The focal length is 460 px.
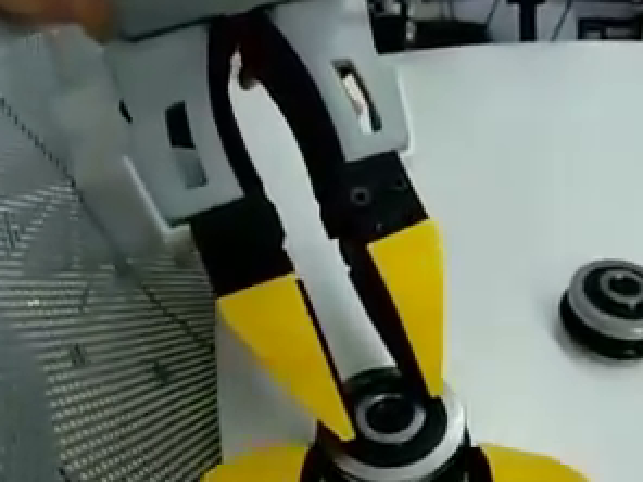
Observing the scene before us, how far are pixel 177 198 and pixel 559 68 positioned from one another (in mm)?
505

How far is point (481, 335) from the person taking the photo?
0.535 ft

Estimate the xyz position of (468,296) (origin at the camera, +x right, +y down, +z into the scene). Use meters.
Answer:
(0.059, 0.023, 0.181)

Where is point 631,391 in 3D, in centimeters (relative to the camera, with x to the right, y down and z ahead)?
(10.4, 5.5, 12.7)

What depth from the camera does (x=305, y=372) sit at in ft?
0.363

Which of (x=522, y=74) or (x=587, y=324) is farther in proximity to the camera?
(x=522, y=74)

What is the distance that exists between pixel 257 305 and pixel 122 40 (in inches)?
3.17

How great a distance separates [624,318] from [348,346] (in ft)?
0.332

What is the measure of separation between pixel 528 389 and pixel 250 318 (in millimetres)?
96

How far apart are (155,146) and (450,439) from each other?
0.109 m

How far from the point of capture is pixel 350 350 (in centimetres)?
16.8

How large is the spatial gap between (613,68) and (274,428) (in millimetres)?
551

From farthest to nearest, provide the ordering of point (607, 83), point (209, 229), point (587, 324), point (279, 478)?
point (607, 83) > point (587, 324) > point (209, 229) > point (279, 478)

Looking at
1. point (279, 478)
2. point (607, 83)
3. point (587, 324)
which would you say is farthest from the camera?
point (607, 83)

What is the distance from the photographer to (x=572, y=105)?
1.146 ft

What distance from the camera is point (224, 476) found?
3.54 inches

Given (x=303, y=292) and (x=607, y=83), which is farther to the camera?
(x=607, y=83)

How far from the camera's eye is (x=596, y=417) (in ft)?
0.404

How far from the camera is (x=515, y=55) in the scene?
1.746 feet

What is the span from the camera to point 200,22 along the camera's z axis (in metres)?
0.115

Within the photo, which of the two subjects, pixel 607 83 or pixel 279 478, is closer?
pixel 279 478

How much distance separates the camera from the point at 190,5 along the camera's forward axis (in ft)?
0.342

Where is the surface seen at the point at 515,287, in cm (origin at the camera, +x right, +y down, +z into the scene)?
(8.1, 2.0, 18.0)
